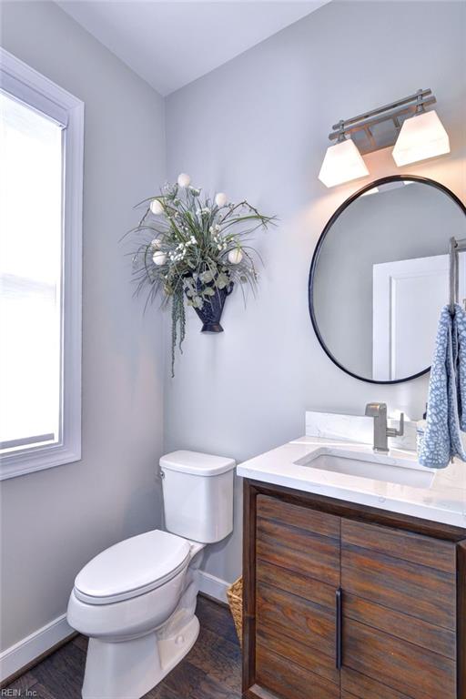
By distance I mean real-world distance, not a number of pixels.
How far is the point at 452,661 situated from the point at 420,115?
64.0 inches

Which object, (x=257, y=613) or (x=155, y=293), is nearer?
(x=257, y=613)

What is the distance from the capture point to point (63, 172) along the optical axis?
162 centimetres

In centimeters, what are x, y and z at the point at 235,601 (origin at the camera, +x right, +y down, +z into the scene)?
(1, 103, 150)

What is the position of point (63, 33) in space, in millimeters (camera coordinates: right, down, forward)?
(-756, -1408, 1641)

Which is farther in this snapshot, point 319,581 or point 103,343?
point 103,343

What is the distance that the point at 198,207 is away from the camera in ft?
6.62

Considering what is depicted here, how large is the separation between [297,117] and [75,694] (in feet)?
8.18

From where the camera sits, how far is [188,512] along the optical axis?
1722 mm

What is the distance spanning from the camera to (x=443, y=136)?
1.26m

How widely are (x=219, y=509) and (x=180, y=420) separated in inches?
22.6

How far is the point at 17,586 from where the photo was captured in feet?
4.74

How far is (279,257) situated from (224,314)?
412 millimetres

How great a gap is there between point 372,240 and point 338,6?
1037mm

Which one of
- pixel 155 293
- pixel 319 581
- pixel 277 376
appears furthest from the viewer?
pixel 155 293

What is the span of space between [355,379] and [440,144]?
2.95 feet

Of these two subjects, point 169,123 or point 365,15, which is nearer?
point 365,15

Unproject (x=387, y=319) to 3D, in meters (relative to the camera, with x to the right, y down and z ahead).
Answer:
(0.61, -0.12, 1.47)

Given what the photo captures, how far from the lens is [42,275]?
159cm

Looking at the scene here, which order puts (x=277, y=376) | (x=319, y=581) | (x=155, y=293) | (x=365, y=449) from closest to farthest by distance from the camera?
1. (x=319, y=581)
2. (x=365, y=449)
3. (x=277, y=376)
4. (x=155, y=293)

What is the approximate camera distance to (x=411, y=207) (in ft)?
4.62

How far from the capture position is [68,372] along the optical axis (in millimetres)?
1636

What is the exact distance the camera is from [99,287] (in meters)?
1.81
